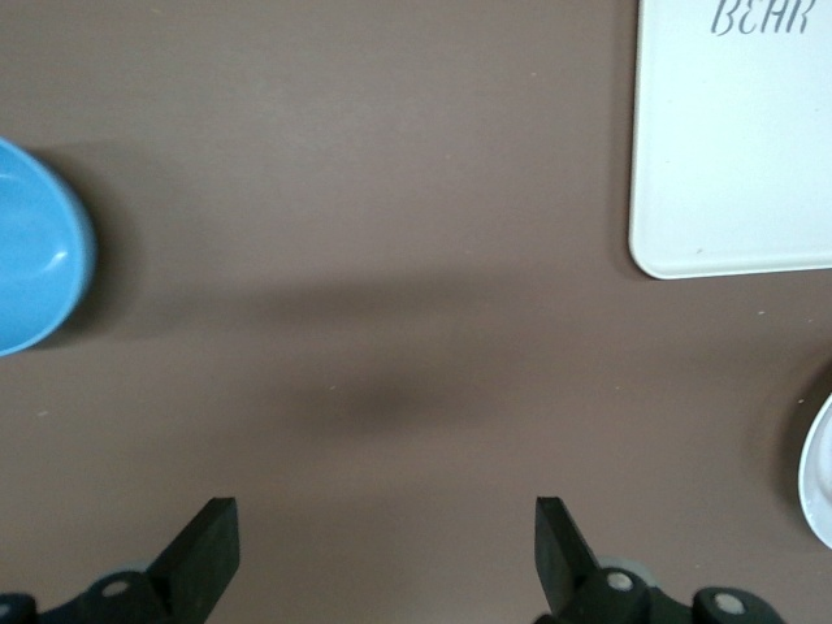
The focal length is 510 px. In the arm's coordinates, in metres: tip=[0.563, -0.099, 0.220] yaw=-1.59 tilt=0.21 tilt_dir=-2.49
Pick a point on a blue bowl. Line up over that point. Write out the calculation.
Blue bowl: pixel (47, 241)
Going straight down, the gripper lands at: (367, 328)
Offset right in the image: about -0.205 m
Offset up in the image: about 0.072 m
Image right, in the arm's axes = (cos(yaw), sin(yaw)) = (cos(-1.59), sin(-1.59)) = (-0.019, -1.000)
Image up, in the arm's axes = (-sin(yaw), cos(yaw)) = (1.000, -0.019)
Move = offset right * image right + offset up * image up = -0.205 * (-0.019, -1.000) + 0.072 * (1.000, -0.019) = (0.076, 0.204) m
Goal = tip + move = (0.563, -0.099) + (0.076, 0.204) = (0.639, 0.105) m
Length of the move = sqrt(0.076^2 + 0.204^2) = 0.218 m
Lined up before the move (within 0.02 m)? 0.218 >= 0.02, so no
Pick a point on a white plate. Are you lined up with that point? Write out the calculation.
White plate: pixel (732, 142)
Going straight down, the gripper lands at: (367, 328)
Offset right in the image: about 0.288 m
Offset up in the image: about 0.133 m
Image right, in the arm's axes = (cos(yaw), sin(yaw)) = (cos(-1.59), sin(-1.59)) = (-0.019, -1.000)
Image up, in the arm's axes = (-sin(yaw), cos(yaw)) = (1.000, -0.019)
Move = offset right * image right + offset up * image up = 0.288 * (-0.019, -1.000) + 0.133 * (1.000, -0.019) = (0.128, -0.291) m
Goal = tip + move = (0.563, -0.099) + (0.128, -0.291) = (0.691, -0.390) m
Length of the move = sqrt(0.128^2 + (-0.291)^2) = 0.318 m
Lined up (within 0.02 m)? 0.318 >= 0.02, so no
